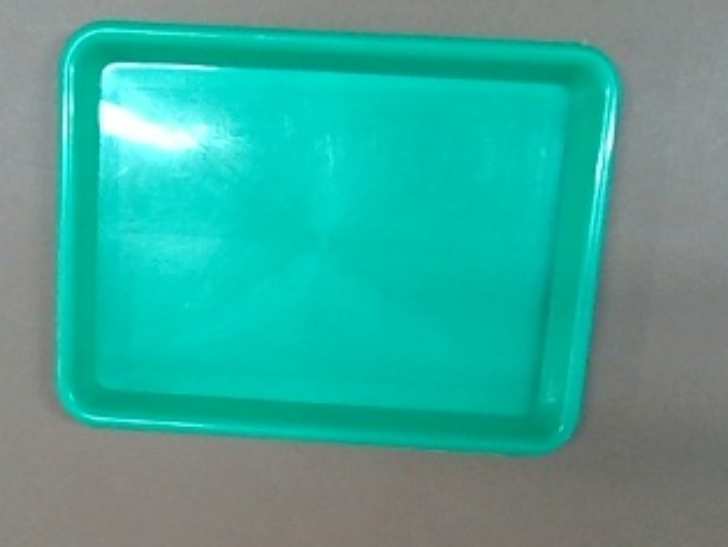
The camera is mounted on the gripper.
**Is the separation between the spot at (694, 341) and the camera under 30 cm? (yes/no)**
No.

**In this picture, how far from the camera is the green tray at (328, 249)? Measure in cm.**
58.8 cm.

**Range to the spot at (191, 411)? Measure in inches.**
22.8 in.

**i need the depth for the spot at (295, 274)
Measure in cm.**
58.8 cm.

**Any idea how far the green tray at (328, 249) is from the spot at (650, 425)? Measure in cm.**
24.5 cm.

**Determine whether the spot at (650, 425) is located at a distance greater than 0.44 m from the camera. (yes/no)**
Yes.

